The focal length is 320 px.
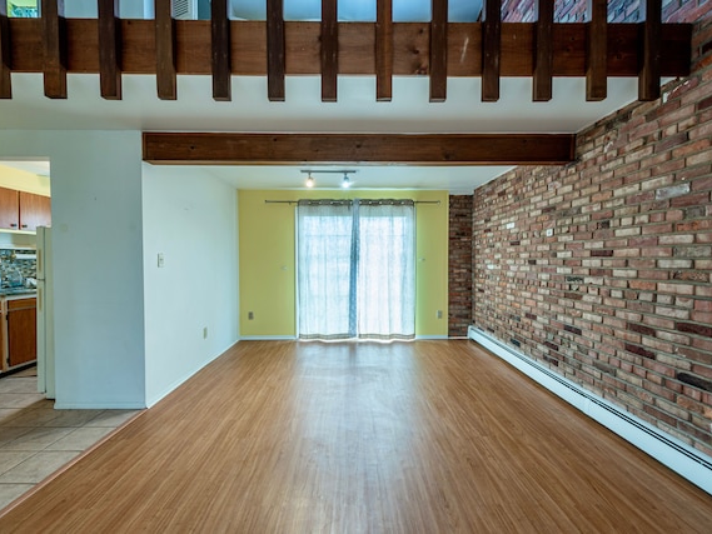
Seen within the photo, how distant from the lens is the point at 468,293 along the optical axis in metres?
5.20

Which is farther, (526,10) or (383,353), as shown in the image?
(383,353)

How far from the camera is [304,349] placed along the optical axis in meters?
4.54

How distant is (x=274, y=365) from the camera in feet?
12.7

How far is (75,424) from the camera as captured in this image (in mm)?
2497

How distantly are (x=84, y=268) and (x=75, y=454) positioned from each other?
4.67 ft

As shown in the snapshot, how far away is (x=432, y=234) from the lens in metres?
5.08

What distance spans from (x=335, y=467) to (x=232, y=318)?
3.31 m

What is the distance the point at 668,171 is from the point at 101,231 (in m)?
4.08

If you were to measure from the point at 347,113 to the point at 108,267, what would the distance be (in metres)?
2.33

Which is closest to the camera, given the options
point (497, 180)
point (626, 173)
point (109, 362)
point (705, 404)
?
point (705, 404)

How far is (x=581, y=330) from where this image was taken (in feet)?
8.91

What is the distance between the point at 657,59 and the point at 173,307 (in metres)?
4.02

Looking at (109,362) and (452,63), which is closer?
(452,63)

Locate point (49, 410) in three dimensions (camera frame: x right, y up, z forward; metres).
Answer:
(-2.56, -1.20, 2.72)

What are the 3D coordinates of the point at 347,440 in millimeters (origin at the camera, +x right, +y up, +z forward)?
(-61, -1218, 2274)

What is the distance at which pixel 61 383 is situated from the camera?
2.73 meters

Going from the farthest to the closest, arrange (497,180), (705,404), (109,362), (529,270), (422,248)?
(422,248)
(497,180)
(529,270)
(109,362)
(705,404)

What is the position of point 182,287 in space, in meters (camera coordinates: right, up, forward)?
(-1.78, -0.21, 3.34)

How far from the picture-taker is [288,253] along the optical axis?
5.02 meters

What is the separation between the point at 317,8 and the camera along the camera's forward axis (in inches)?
151

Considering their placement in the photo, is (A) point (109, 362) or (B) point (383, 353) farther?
(B) point (383, 353)

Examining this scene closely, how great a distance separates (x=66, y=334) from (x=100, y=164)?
1.45 m
